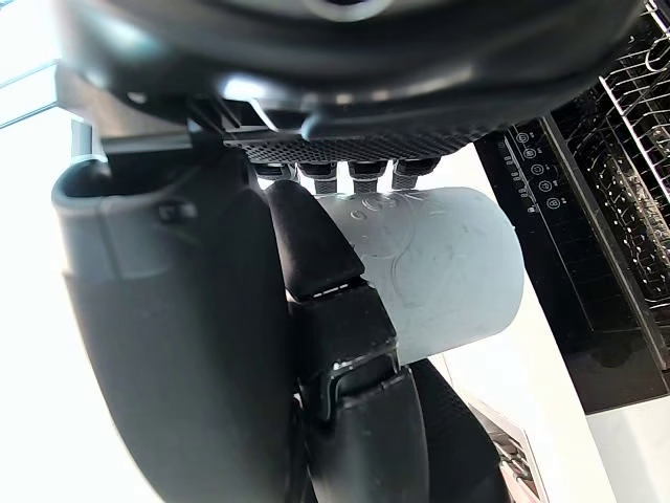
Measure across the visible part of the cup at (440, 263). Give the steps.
Real size: about 5.7 cm
Edge pixels: (404, 191), (479, 339)
Apparent size = sqrt((479 - 404)^2 + (339 - 191)^2) = 166 px
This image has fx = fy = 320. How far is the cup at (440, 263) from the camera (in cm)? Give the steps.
Distance = focal length * real size / apparent size = 320 * 5.7 / 166 = 11.0 cm
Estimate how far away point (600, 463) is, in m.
0.281
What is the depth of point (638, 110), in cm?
42.1
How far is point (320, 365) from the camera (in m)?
0.065
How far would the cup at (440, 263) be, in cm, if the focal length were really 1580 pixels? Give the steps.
Distance = focal length * real size / apparent size = 1580 * 5.7 / 166 = 54.3 cm
